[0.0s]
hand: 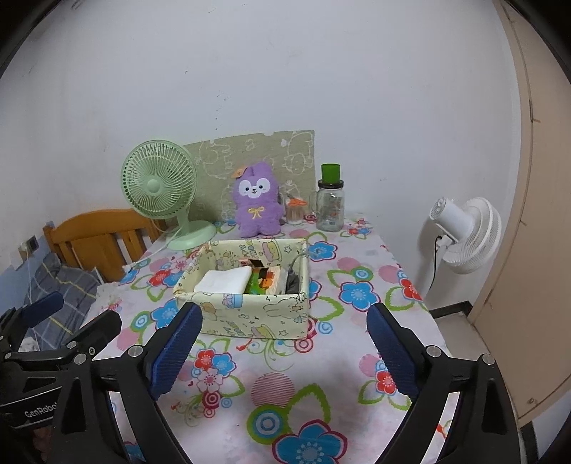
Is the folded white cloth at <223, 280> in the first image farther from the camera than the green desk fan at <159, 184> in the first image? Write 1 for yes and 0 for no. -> 0
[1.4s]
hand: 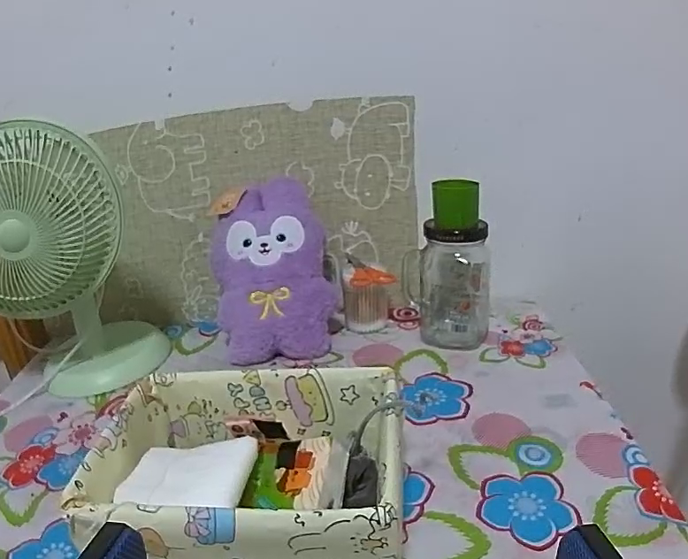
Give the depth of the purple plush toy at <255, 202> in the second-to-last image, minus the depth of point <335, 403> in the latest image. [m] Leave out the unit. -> 0.207
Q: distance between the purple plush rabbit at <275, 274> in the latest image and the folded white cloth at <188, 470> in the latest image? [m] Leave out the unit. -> 0.318
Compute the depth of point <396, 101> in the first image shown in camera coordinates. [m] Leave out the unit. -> 0.536
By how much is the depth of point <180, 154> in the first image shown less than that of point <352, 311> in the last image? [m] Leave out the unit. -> 0.212
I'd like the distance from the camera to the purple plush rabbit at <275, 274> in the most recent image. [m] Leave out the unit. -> 0.604
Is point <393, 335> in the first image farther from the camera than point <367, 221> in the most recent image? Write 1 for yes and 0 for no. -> 0
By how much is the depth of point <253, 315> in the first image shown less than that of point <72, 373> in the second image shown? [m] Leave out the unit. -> 0.300
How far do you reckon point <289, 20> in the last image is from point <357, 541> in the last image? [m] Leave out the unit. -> 0.590
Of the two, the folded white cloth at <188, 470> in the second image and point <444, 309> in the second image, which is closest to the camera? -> folded white cloth at <188, 470> in the second image
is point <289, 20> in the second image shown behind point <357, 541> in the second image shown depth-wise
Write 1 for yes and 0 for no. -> 1
